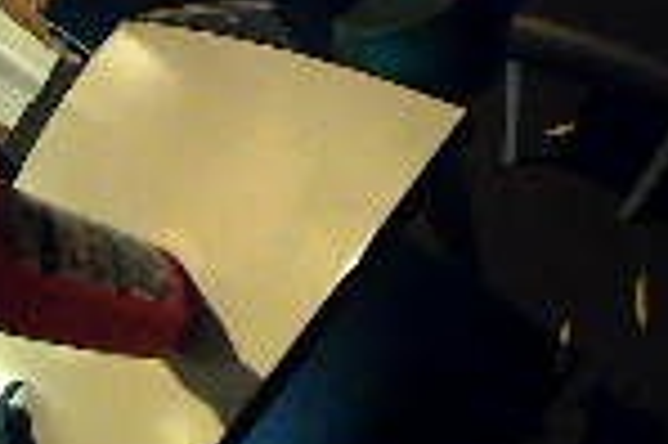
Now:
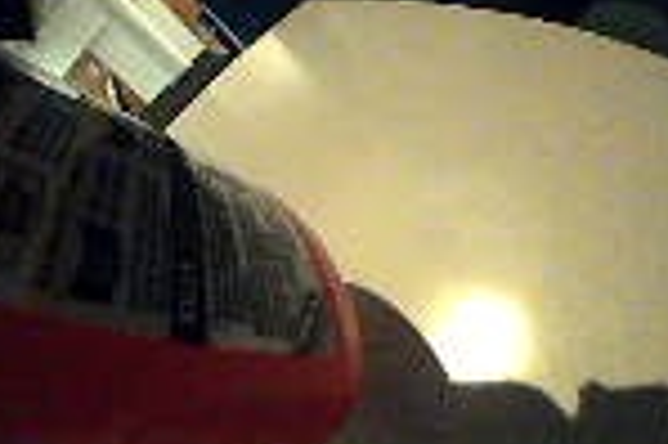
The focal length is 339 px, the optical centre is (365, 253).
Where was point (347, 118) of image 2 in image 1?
[120, 127]
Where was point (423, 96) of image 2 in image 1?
[151, 104]
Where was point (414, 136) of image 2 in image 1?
[142, 131]
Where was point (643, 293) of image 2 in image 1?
[199, 178]
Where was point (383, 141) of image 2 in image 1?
[131, 137]
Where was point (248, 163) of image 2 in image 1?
[75, 168]
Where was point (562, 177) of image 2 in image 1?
[186, 135]
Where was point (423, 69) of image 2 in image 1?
[156, 85]
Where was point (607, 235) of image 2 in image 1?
[193, 157]
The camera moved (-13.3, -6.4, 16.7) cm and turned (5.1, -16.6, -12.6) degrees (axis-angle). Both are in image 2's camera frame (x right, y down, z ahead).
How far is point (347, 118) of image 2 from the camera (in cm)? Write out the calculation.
In image 1: (120, 127)
Lens distortion: too large to triangulate
Estimated depth ~ 24.0 cm
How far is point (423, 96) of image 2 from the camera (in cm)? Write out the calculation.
In image 1: (151, 104)
Lens distortion: too large to triangulate
Estimated depth ~ 20.7 cm
